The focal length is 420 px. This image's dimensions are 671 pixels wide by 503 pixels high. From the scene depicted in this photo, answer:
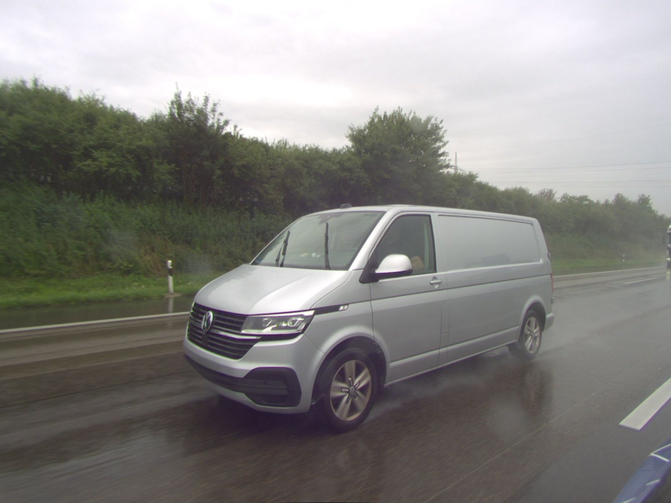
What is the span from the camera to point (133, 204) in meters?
19.1

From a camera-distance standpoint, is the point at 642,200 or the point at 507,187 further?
the point at 642,200

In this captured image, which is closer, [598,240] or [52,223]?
[52,223]

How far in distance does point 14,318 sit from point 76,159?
20.6ft

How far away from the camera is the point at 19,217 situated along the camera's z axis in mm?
14505

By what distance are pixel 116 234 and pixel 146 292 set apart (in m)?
4.22

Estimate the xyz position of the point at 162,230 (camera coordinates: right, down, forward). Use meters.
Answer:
(-7.32, -0.85, 17.58)

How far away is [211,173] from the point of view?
21148mm

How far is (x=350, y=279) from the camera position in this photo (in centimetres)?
366

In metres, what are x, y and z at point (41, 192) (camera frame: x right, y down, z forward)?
(-10.82, -2.08, 15.16)

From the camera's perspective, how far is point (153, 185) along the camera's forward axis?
64.9 feet

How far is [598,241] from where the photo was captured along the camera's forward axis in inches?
2029

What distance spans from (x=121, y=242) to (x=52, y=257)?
2.62 m

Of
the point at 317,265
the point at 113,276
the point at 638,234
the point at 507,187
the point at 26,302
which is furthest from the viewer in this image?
the point at 638,234

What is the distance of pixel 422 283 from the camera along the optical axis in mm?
4003

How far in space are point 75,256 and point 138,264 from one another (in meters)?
2.03

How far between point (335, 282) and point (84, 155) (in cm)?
1726

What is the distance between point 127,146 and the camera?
17.6 m

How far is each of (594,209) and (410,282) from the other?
2238 inches

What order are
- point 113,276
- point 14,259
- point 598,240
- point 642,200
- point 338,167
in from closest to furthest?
1. point 14,259
2. point 113,276
3. point 338,167
4. point 598,240
5. point 642,200

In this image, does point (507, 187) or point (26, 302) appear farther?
point (507, 187)

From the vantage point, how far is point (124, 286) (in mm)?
13796

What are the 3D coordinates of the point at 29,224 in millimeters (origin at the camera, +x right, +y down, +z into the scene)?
(-10641, -910, 14287)
